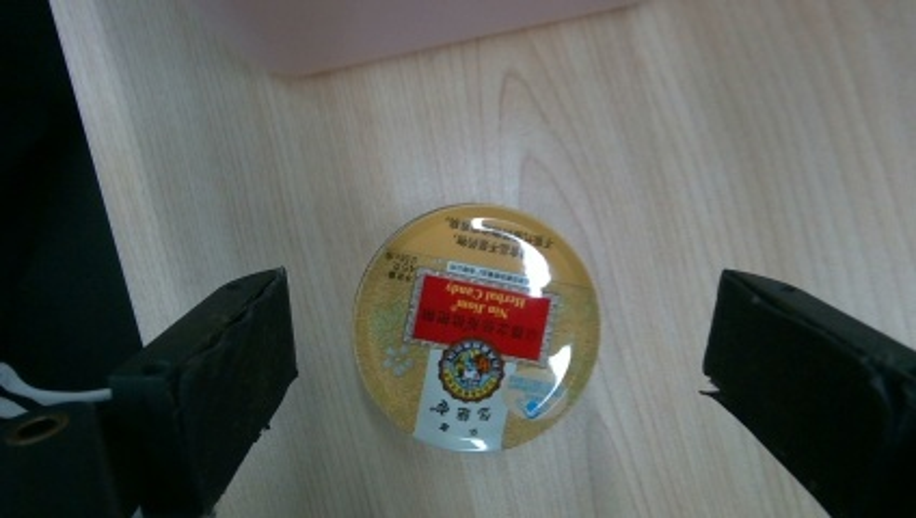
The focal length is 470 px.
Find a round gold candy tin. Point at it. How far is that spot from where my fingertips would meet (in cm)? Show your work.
Where the fingertips would meet: at (494, 286), depth ~ 11.2 cm
Round gold candy tin: at (478, 303), depth ~ 13.1 cm
Forward = object depth - fingertip depth = 13.1 - 11.2 = 1.9 cm
Right of the fingertips ~ -0.3 cm
Down from the fingertips ~ 0.6 cm
Straight-line distance = sqrt(forward**2 + right**2 + down**2) = sqrt(1.9**2 + (-0.3)**2 + 0.6**2) = 2.0 cm
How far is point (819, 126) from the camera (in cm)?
16.4
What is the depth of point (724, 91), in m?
0.161
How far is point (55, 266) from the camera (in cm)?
20.9
